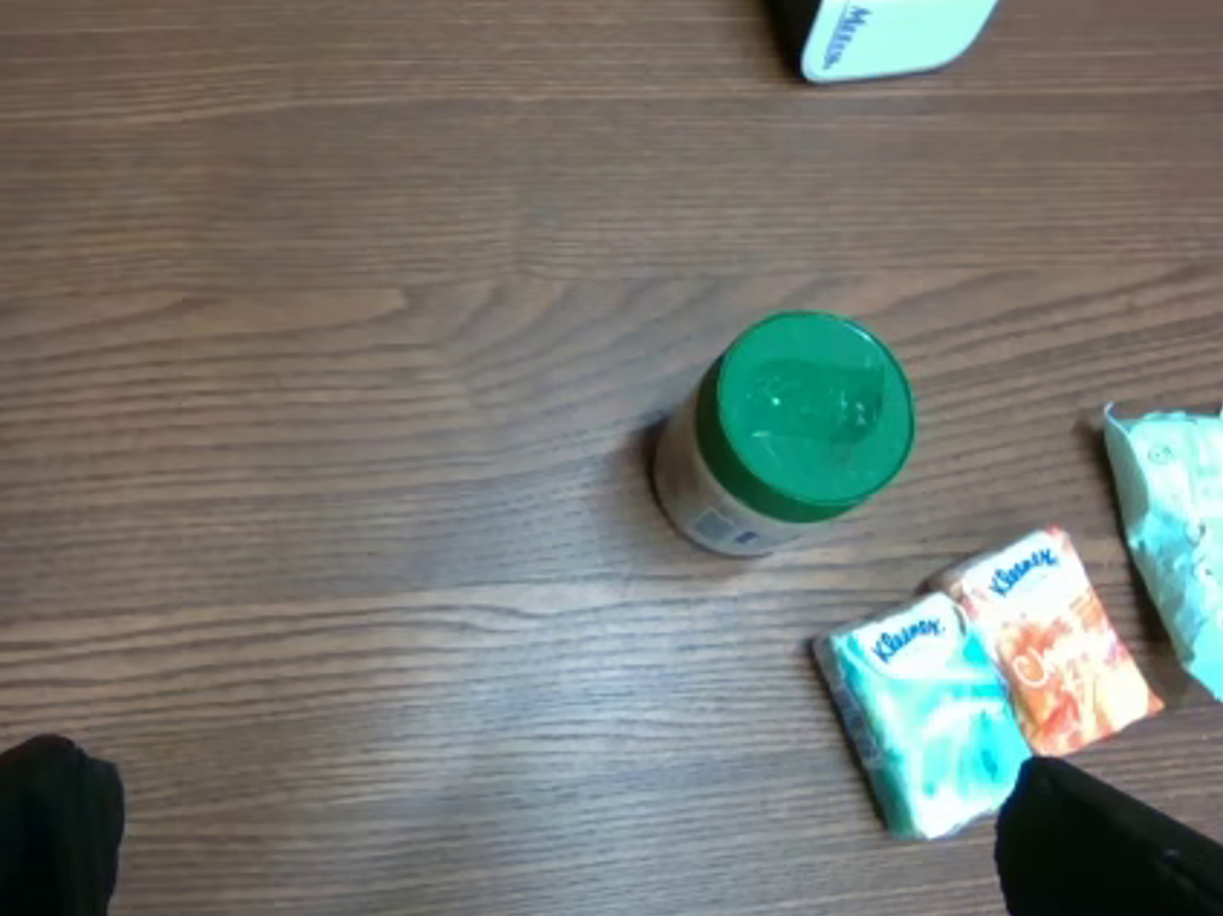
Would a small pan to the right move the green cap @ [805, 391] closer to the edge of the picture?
No.
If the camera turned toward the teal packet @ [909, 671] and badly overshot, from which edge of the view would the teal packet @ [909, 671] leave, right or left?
Left.
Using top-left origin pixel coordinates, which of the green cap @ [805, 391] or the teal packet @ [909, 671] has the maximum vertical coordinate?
The teal packet.
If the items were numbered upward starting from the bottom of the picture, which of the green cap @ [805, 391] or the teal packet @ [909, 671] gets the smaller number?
The teal packet.
